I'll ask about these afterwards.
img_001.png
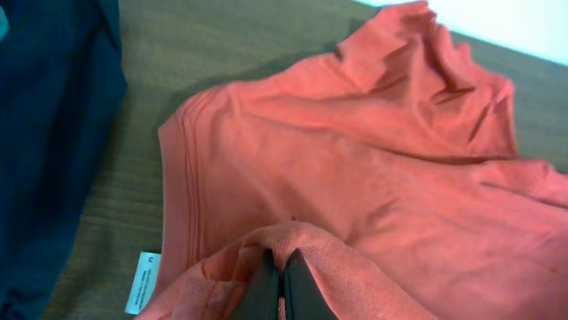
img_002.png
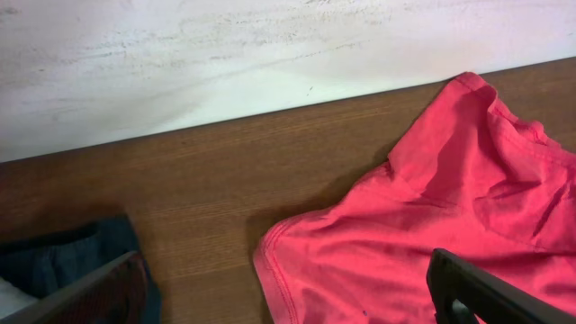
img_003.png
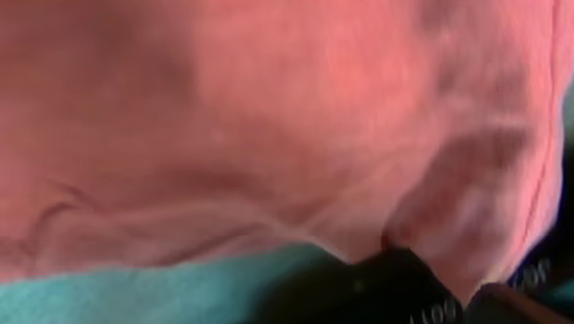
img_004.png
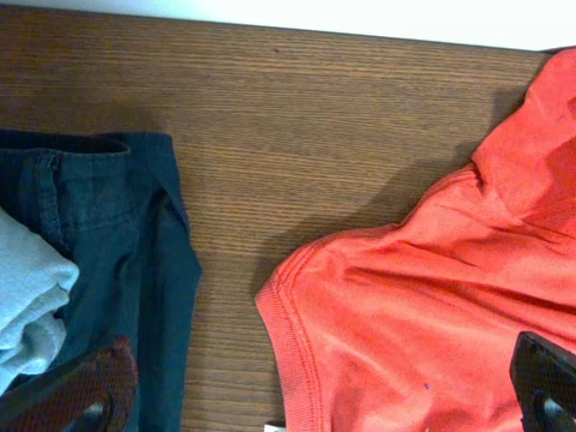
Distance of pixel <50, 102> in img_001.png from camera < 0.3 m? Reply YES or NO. YES
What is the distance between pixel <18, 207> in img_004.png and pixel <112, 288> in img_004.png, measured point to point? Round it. Roughly 0.06 m in a straight line.
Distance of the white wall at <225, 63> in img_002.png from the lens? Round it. It's about 0.22 m away.
